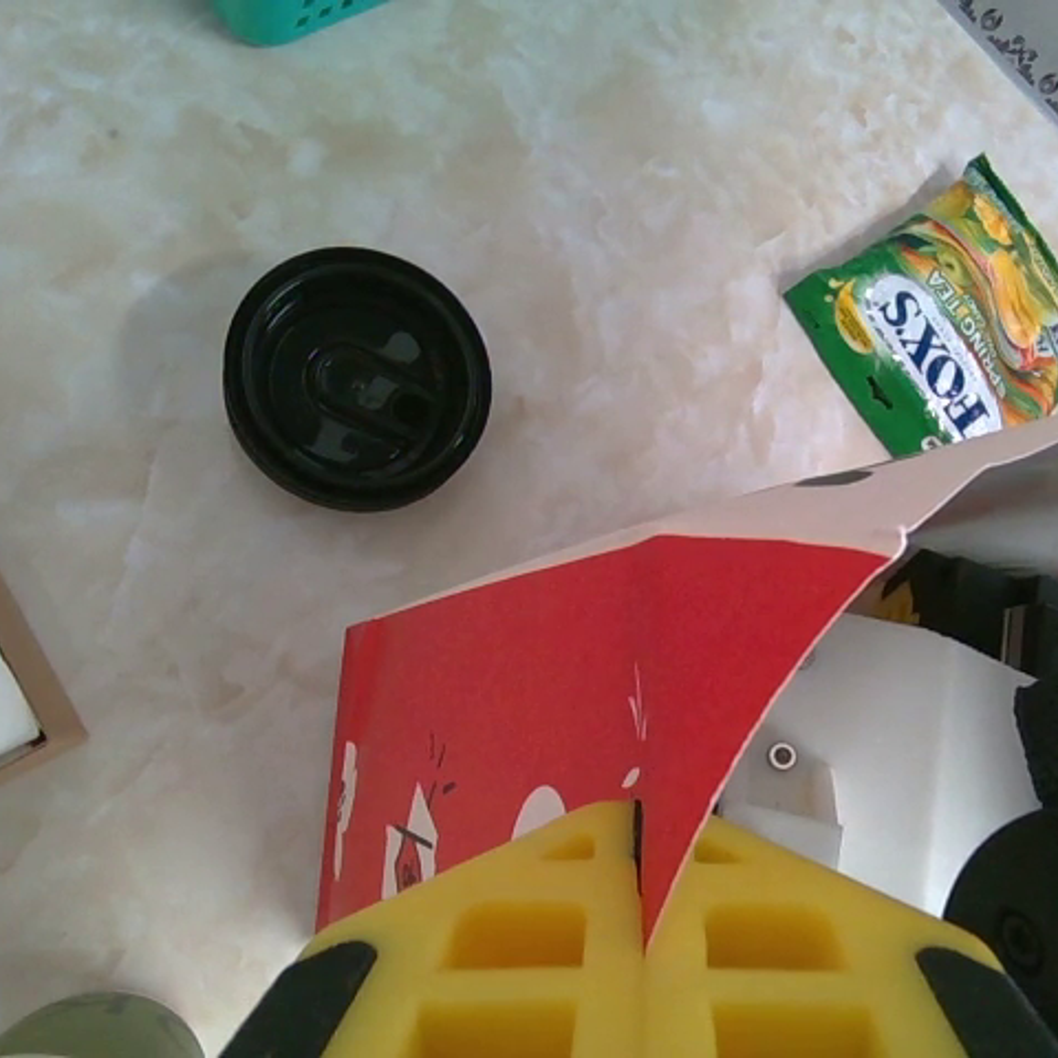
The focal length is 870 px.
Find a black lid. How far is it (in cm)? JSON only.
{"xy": [358, 384], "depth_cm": 31.3}
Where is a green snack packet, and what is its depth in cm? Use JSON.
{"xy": [955, 331], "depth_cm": 42.1}
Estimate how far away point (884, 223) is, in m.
0.460
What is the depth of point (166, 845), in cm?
28.2
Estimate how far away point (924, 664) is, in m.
0.169
